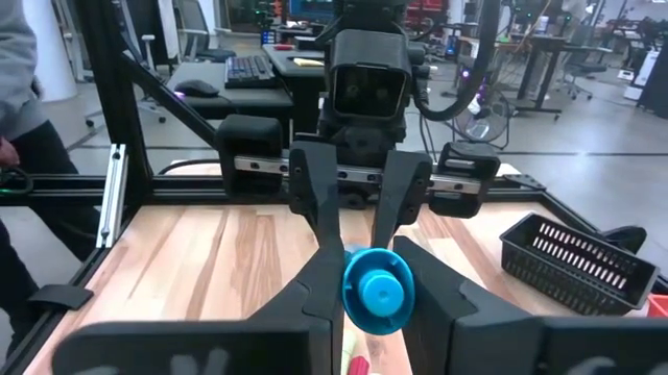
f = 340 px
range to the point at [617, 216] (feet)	7.8
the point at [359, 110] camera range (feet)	0.7
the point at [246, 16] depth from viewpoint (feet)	12.2
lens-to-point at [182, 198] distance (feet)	1.8
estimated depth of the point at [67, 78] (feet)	10.5
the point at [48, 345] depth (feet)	1.1
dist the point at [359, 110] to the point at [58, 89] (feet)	13.2
